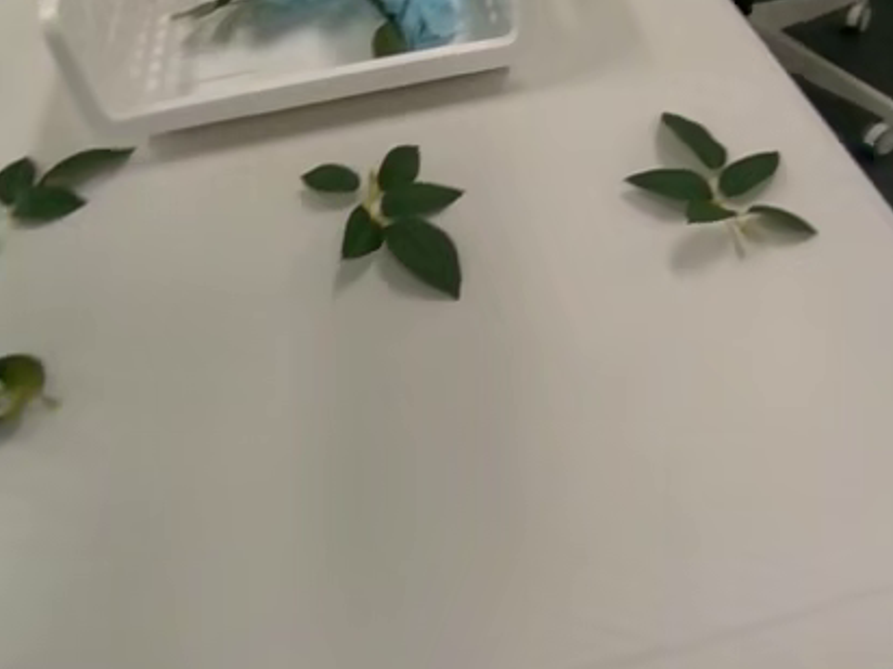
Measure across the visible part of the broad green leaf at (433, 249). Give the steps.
Physical size ~ 3.7 cm
Edges: (413, 274), (446, 233)
Size in the image = sqrt((446 - 413)**2 + (274 - 233)**2) = 53 px
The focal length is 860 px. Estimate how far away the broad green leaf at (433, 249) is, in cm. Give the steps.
Distance from the camera = focal length * physical size / size in the image = 860 * 3.7 / 53 = 60.0 cm
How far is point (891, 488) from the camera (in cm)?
43.4
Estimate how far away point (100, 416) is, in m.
0.529
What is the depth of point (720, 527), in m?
0.433
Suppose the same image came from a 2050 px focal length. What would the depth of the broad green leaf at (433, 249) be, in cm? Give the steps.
Distance from the camera = focal length * physical size / size in the image = 2050 * 3.7 / 53 = 143.1 cm
